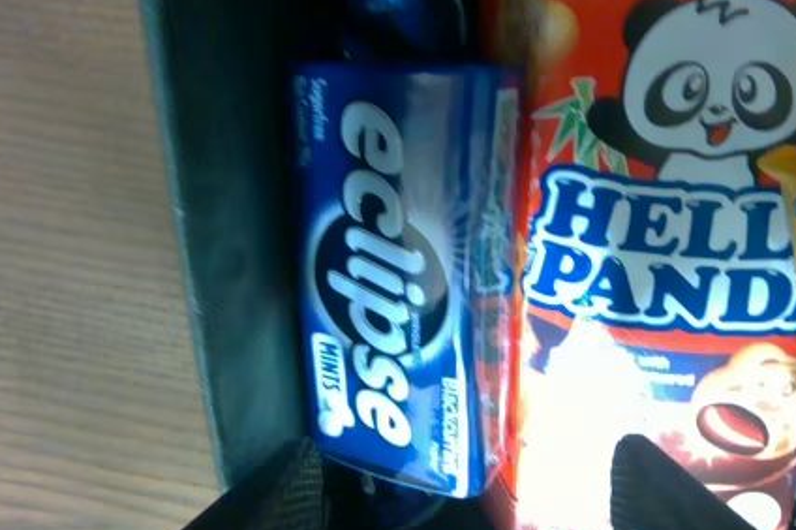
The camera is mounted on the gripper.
displacement to the Hello Panda box seen at (712, 40), fingertip origin, gripper axes
A) left by 4 centimetres, then up by 6 centimetres, then forward by 3 centimetres
B) right by 4 centimetres, then down by 6 centimetres, then forward by 3 centimetres
C) left by 4 centimetres, then down by 6 centimetres, then forward by 3 centimetres
D) right by 4 centimetres, then up by 6 centimetres, then forward by 3 centimetres
=> D
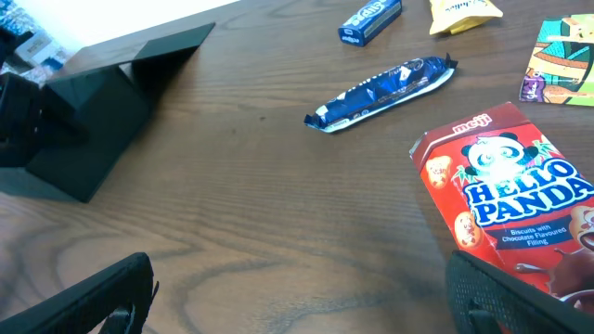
displacement to the small blue packet seen at (409, 80), fingertip origin, gripper axes
A) left by 10 centimetres, then up by 3 centimetres, then forward by 21 centimetres
B) left by 10 centimetres, then down by 3 centimetres, then forward by 21 centimetres
C) right by 10 centimetres, then down by 3 centimetres, then forward by 21 centimetres
D) right by 10 centimetres, then up by 3 centimetres, then forward by 21 centimetres
=> D
